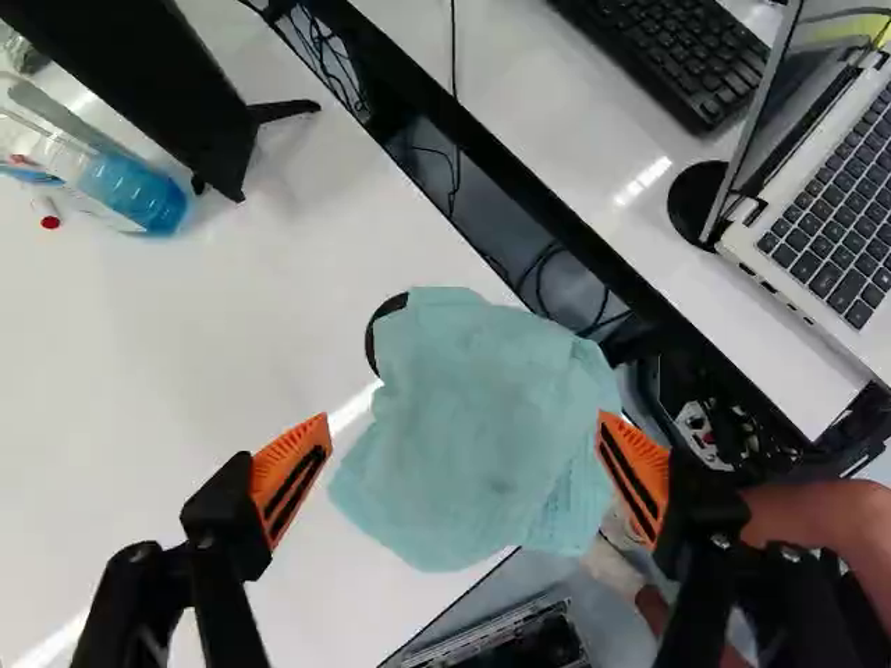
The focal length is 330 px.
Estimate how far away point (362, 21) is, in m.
0.359
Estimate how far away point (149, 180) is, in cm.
29.4
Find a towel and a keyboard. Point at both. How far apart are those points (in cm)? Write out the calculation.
Towel: at (487, 418), depth ≈ 23.9 cm
Keyboard: at (670, 57), depth ≈ 29.1 cm
Gap in the image plane ≈ 35.4 cm
Depth gap = 29.1 - 23.9 = 5.2 cm
Distance = √(gap in the image plane² + depth gap²) = √(35.4² + 5.2²) = 35.8 cm
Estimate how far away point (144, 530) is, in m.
0.288
